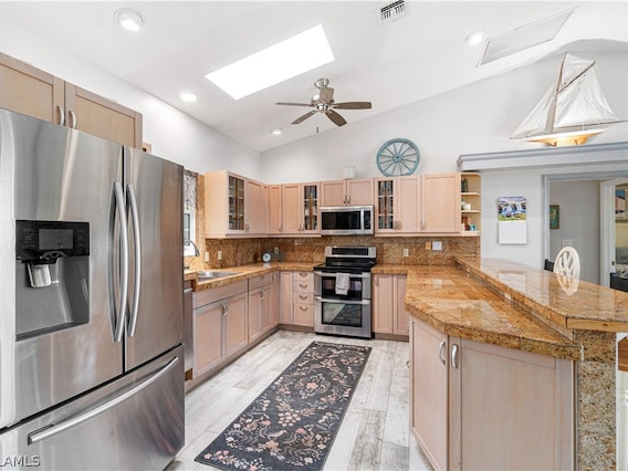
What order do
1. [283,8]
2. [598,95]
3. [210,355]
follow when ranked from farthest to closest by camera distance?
[598,95]
[210,355]
[283,8]

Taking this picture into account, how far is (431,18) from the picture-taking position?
2.73m

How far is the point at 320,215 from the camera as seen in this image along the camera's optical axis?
453 centimetres

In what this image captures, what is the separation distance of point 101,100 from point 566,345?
2.48 m

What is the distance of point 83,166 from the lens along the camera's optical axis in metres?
1.30

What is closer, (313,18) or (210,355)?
(313,18)

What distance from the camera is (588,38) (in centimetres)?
359

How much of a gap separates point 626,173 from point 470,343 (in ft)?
13.9

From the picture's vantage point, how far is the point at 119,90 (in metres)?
2.64

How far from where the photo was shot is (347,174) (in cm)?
453

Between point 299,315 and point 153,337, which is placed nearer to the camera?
point 153,337

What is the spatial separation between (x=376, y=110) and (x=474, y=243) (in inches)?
93.1

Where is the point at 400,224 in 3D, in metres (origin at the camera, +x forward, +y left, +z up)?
(4.24, -1.19, 0.14)

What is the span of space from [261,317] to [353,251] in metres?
1.64

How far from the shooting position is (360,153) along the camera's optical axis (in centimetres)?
474

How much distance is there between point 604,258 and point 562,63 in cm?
298

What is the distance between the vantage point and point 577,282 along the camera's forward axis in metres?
1.92

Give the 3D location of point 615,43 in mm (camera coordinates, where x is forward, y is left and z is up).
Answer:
(3652, -3552, 2260)

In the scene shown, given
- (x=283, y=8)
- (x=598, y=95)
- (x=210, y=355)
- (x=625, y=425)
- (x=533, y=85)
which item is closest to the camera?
(x=625, y=425)

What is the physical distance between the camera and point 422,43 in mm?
3120

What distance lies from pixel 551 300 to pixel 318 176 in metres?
3.84

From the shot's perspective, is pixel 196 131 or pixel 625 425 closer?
pixel 625 425

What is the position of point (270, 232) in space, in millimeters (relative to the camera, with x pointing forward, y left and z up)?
(4753, 667, 41)
